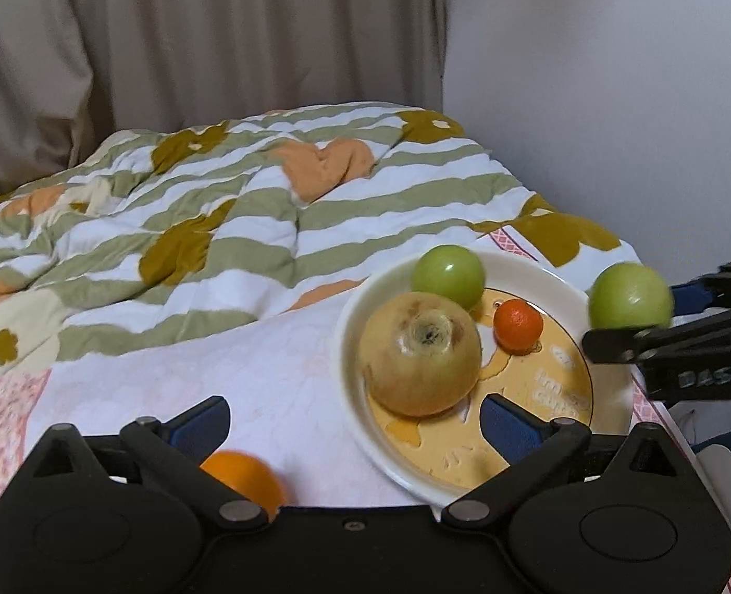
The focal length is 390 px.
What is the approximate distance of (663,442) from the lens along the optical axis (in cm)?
7.3

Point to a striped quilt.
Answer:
[198,219]

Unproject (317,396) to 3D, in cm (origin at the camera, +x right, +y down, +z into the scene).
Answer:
(-3.1, 6.5, 24.5)

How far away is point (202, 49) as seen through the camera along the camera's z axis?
3.135ft

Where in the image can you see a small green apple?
(448, 273)

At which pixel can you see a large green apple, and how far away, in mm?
[628,297], 172 mm

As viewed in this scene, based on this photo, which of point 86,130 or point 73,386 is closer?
point 73,386

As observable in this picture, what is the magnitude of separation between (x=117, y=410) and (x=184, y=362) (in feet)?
0.213

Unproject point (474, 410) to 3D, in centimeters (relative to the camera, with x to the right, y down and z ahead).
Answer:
(7.0, 7.1, 23.3)

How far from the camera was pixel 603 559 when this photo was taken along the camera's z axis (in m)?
0.041

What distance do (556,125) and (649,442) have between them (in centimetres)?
91.8

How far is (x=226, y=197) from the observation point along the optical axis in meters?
0.718

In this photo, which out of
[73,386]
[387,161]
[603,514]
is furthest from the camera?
[387,161]

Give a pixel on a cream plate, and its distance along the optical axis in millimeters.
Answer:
(354,406), 209 millimeters

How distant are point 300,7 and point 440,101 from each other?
1.888 ft

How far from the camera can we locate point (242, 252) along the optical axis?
1.811ft

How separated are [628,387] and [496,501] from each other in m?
0.207

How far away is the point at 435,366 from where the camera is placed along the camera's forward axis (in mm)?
197

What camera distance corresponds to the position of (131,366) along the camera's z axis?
26.9 centimetres

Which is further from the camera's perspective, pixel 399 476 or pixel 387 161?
pixel 387 161

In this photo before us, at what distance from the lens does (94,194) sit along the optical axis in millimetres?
756

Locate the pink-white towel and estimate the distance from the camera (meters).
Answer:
(250, 375), 0.256 meters

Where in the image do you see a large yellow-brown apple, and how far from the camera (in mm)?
(419,354), 198 mm
